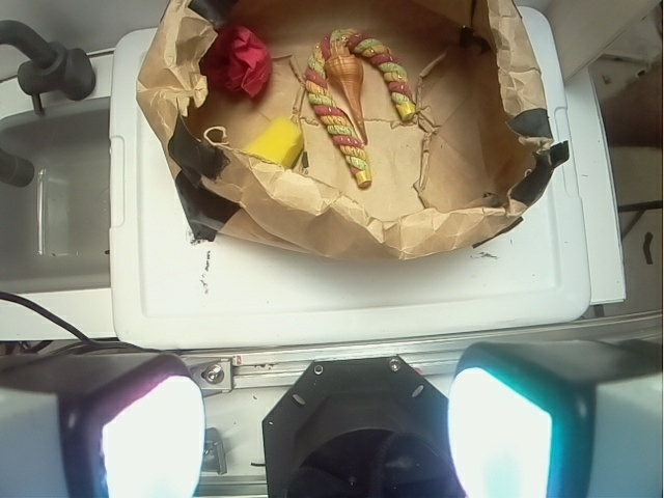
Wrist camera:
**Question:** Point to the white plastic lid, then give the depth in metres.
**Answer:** (342, 295), 0.291 m

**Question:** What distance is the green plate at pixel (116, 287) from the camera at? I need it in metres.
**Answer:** green plate not found

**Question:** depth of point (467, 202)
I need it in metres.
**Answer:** 0.286 m

